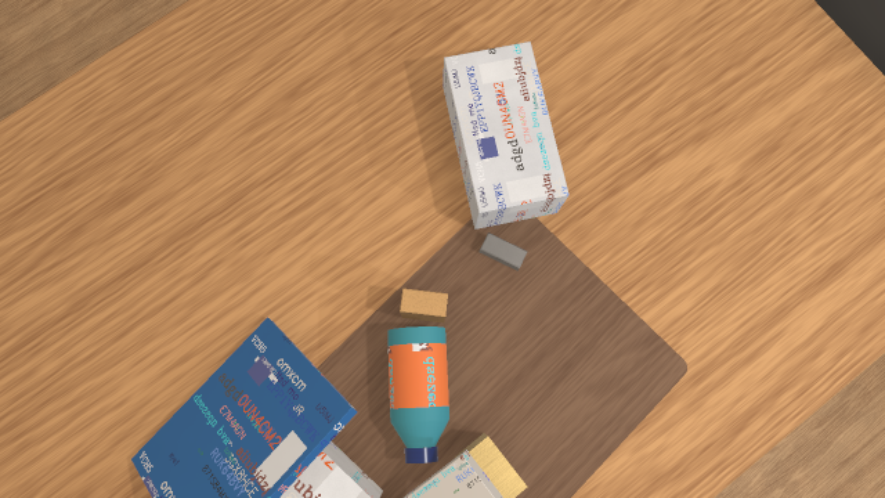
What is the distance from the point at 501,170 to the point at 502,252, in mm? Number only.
84
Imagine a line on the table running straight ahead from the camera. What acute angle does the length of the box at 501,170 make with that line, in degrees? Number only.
16
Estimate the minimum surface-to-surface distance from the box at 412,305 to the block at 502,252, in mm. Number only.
59
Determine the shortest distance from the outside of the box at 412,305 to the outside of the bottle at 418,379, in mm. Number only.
8
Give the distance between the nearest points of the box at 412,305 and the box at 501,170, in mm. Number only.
78
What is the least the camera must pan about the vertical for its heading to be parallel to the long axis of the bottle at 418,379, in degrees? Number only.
7
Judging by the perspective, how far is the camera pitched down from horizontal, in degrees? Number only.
78
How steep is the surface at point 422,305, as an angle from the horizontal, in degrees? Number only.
1
